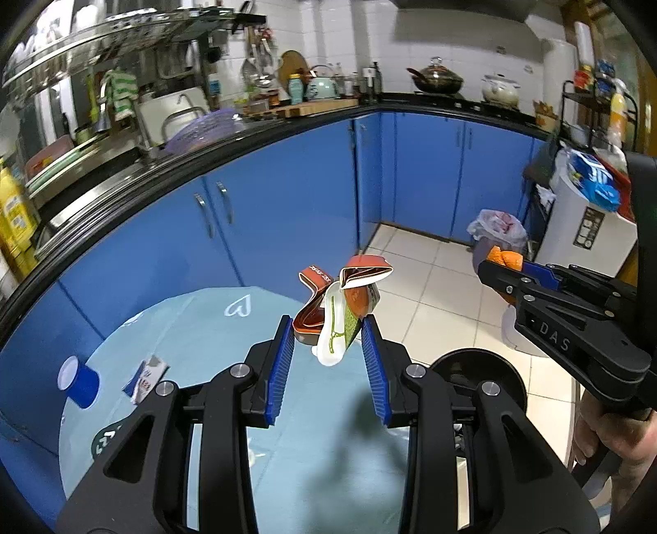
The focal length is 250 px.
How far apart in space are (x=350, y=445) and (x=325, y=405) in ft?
0.179

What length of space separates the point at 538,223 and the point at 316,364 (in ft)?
4.662

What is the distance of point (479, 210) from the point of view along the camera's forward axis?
1204 millimetres

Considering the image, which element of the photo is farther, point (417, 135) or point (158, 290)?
point (417, 135)

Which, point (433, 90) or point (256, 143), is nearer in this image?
point (256, 143)

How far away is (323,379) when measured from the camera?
0.890 feet

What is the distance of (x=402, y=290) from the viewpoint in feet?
3.884

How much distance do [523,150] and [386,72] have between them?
1110 millimetres

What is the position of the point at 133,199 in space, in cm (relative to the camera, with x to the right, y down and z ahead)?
(-35.4, -12.0, 35.0)

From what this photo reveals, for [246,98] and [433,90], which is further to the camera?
[433,90]

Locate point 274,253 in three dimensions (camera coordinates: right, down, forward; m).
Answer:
(-0.164, -0.036, 0.768)

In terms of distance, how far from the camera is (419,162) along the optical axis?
1.236 metres

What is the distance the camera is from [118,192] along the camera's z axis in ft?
1.188

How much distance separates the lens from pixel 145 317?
372 mm

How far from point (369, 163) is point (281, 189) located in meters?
0.661

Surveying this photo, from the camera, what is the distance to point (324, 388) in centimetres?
26.3

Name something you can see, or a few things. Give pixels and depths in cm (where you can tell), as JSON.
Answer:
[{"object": "black round trash bin", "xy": [476, 378], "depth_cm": 44.4}, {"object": "crumpled orange-and-white drink carton", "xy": [343, 312], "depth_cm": 10.6}, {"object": "small blue-and-white wrapper", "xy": [146, 376], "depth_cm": 25.4}, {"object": "round table", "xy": [197, 329], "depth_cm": 34.6}, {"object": "blue paper cup", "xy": [78, 382]}]

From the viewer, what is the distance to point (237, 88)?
37.26 inches
